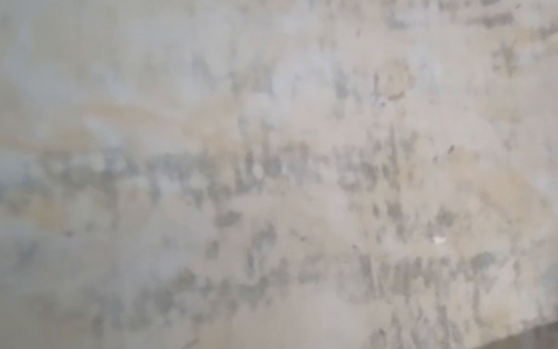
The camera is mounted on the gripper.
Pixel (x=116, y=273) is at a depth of 8.5 centimeters.
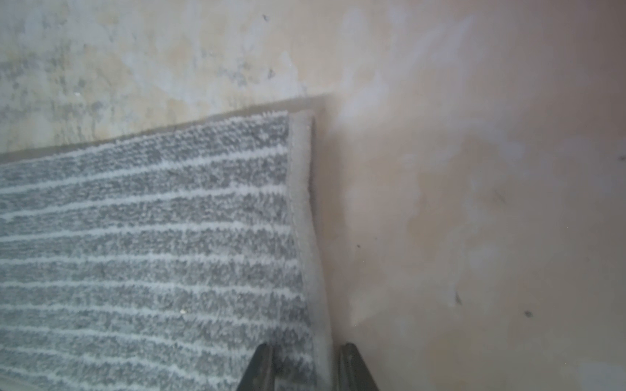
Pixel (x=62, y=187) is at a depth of 12.6 centimeters.
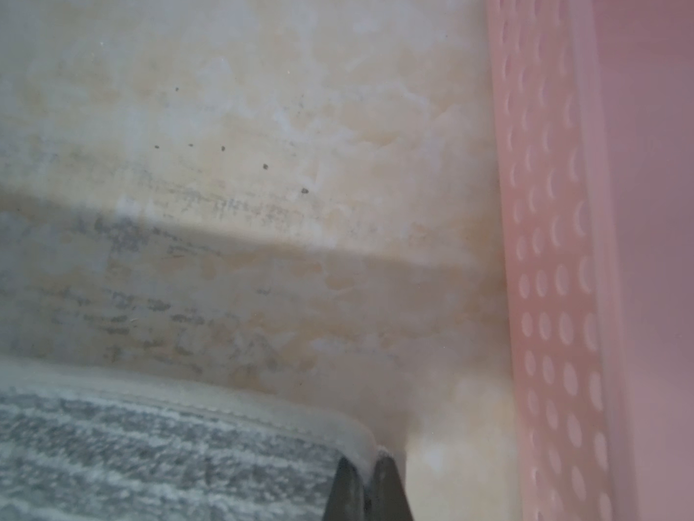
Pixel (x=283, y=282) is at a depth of 16.4 centimeters.
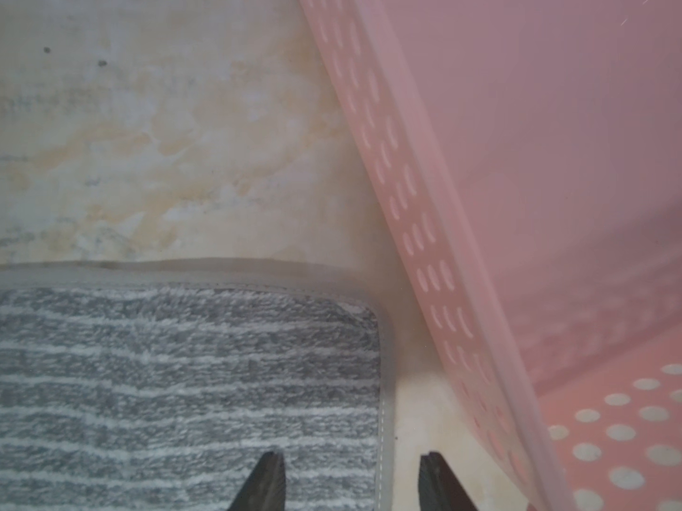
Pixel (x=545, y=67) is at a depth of 15.2 centimeters.
